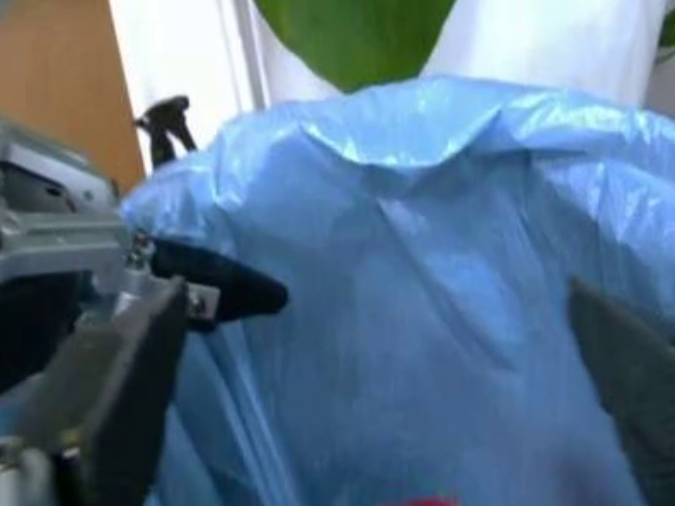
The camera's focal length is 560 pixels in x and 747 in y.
What's the z-distance of point (290,356) from the camera, in cm?

23

is the camera less than 30 centimetres away from point (670,79)
(yes/no)

no

Who's farther from the camera here, point (490,143) or point (406,4)?

point (406,4)

What's the distance to point (50,322) from the camera position, in cm?

15

What distance separates point (672,92) from the camera, in cm?

74

Camera-to-point (292,307) range, in cm?

22

What's the 3D distance point (290,356) to point (50,322), in cm?

11

